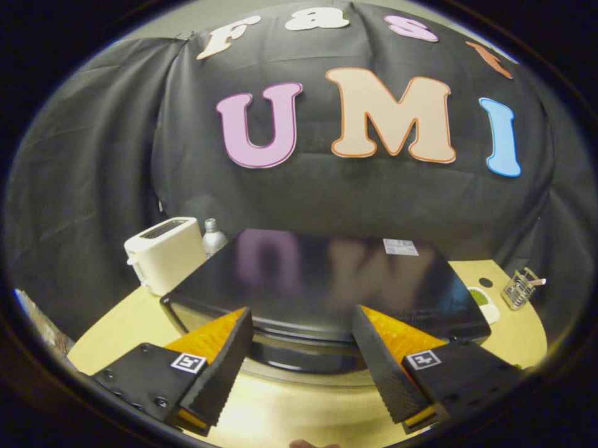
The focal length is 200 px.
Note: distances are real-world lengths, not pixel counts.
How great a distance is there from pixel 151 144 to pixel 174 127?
0.14 metres

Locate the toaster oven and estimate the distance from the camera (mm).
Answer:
[314, 280], 207 mm

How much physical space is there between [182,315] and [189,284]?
0.135 ft

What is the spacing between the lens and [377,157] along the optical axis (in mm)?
495

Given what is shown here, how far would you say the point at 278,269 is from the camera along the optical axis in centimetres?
23.0

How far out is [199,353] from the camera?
2.86 inches

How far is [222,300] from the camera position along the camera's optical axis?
0.17 m

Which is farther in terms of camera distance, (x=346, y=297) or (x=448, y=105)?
(x=448, y=105)

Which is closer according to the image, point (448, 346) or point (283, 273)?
point (448, 346)

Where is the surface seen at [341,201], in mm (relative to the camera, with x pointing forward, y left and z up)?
(579, -121, 74)

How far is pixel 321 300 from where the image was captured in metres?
0.18

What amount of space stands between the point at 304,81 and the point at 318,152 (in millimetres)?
256

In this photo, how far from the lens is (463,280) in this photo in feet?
1.37

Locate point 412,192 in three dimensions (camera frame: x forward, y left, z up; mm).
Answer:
(508, -317, 105)

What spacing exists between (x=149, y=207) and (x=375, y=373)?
90.4 cm

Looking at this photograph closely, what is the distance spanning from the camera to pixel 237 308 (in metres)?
0.16

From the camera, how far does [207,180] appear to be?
0.65m

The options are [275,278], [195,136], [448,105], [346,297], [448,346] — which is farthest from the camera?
[195,136]
